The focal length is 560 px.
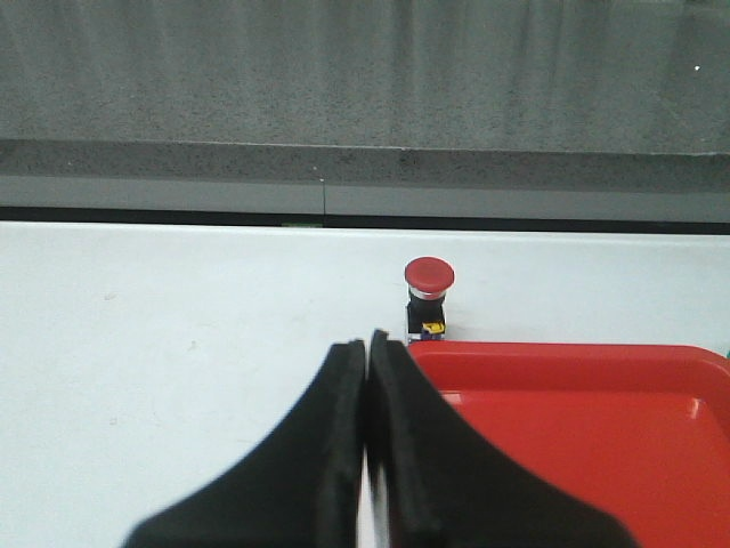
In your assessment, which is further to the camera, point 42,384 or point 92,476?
point 42,384

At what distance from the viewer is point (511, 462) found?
7.1 centimetres

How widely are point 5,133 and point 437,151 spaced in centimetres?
43.2

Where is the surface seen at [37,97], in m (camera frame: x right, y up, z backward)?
(-0.372, 0.171, -0.639)

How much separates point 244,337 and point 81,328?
14.0cm

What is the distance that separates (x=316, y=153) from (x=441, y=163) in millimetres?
125

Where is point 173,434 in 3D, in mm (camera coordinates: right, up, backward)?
(-136, -132, -400)

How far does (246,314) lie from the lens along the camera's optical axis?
19.64 inches

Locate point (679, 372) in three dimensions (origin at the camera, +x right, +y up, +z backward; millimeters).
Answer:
(233, -92, -420)

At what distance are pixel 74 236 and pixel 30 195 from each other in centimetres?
7.1

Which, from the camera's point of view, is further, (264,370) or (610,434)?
(264,370)

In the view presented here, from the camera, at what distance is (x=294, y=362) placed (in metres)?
0.46

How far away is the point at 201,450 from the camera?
39.1 centimetres

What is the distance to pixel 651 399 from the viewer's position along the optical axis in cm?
42.3

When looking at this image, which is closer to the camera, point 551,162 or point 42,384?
point 42,384

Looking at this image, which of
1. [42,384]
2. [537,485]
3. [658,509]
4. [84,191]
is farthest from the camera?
[84,191]

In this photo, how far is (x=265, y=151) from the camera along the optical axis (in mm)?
555

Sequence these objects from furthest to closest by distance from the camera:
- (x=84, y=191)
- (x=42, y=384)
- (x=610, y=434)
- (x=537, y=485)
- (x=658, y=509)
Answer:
(x=84, y=191) → (x=42, y=384) → (x=610, y=434) → (x=658, y=509) → (x=537, y=485)

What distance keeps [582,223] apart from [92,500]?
1.682 ft

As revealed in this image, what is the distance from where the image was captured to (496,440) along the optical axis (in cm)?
39.3

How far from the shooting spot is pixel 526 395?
425mm

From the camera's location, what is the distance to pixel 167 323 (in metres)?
0.49

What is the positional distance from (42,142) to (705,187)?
66.0 cm
